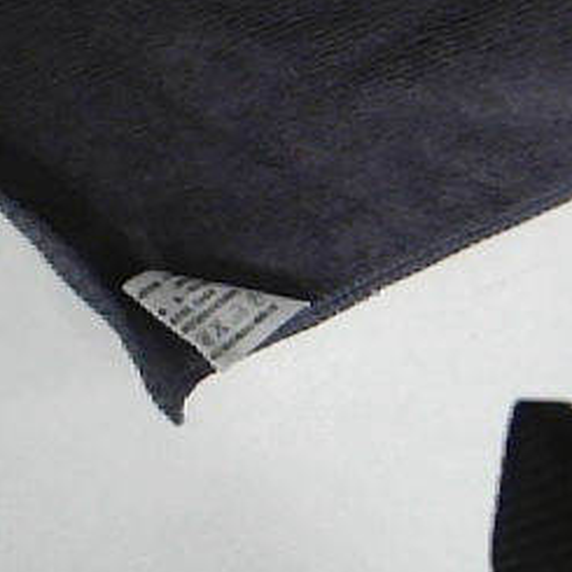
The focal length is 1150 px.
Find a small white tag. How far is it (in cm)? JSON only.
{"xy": [222, 318], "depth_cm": 22.9}
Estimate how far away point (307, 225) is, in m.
0.23
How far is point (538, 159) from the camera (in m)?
0.23
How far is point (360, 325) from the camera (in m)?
0.24
